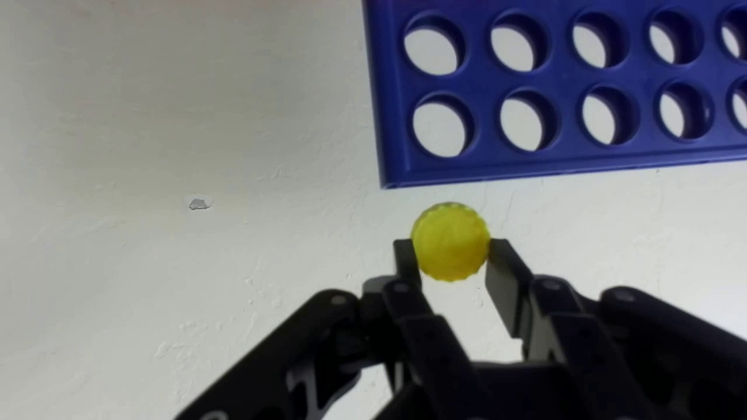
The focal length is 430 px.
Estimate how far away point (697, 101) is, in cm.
18.3
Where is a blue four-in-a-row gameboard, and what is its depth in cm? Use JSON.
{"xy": [701, 79], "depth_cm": 18.1}
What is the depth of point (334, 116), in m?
0.37
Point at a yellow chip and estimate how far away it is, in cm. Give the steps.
Position in the image: (450, 235)
Opposite edges: (440, 204), (462, 279)
Span in the image = sqrt((462 - 440)^2 + (279 - 204)^2) = 78 px
Actual span ≈ 3.1 cm
Distance = focal length * actual span / span in the image = 430 * 3.1 / 78 = 17.1 cm
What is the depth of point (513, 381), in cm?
9.1
